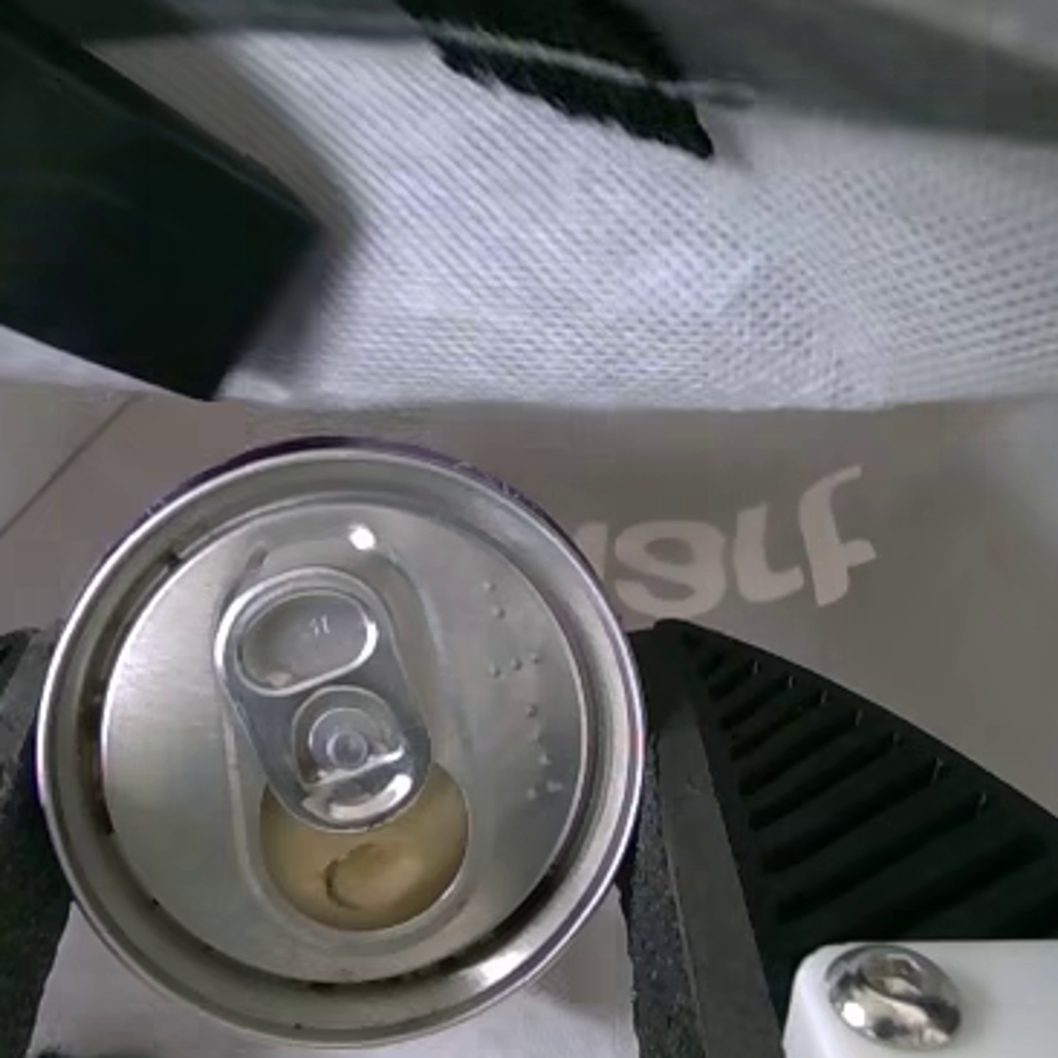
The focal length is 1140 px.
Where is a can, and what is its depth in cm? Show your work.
Location: (345, 703)
Opposite edges: (70, 878), (610, 608)
Apparent size = sqrt((610 - 70)^2 + (878 - 608)^2) = 604 px
Physical size ≈ 5.3 cm
Distance = focal length * physical size / apparent size = 1140 * 5.3 / 604 = 10.0 cm
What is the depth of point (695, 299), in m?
0.114
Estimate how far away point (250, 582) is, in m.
0.099
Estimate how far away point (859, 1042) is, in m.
0.061
